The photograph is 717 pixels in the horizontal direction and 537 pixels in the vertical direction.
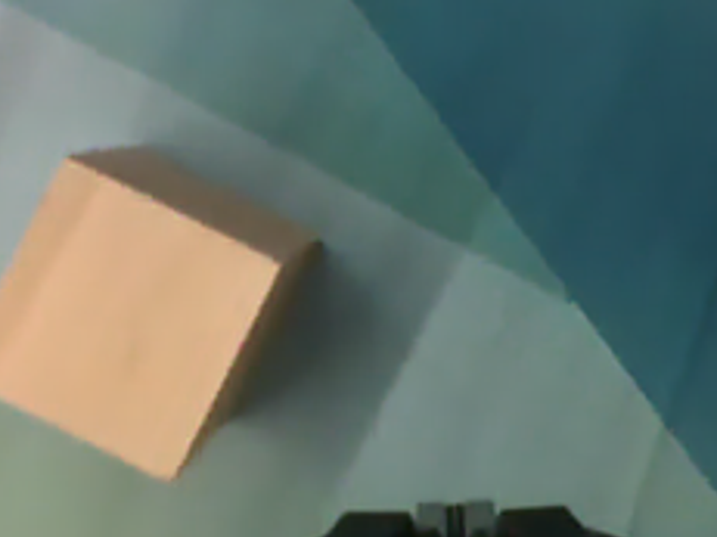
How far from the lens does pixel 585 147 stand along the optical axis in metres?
0.387

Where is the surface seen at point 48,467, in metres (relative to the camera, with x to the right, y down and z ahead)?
(-0.088, 0.056, 0.417)

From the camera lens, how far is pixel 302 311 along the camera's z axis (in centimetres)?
40.2

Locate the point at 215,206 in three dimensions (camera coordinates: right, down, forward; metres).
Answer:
(-0.037, -0.016, 0.370)

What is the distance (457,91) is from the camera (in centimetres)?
38.9

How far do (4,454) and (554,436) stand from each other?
0.514 feet

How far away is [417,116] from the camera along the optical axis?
15.42 inches

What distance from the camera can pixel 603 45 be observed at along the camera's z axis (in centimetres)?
38.3

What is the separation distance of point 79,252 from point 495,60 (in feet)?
0.409

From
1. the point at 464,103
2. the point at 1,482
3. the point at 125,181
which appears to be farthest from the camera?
the point at 1,482

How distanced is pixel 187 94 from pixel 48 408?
0.098m

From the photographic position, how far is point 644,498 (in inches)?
15.64

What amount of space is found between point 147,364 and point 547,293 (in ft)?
0.374

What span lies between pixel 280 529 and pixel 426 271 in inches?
3.33

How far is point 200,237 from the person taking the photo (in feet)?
1.130

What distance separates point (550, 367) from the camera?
1.298 ft

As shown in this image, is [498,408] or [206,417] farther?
[498,408]

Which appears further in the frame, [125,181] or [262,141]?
[262,141]

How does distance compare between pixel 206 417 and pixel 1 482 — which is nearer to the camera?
pixel 206 417

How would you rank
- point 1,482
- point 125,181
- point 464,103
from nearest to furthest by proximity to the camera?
point 125,181 → point 464,103 → point 1,482

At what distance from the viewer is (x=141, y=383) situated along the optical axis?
0.350 m

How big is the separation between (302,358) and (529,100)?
97mm

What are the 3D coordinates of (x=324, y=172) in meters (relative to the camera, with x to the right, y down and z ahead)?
(-0.010, -0.027, 0.397)
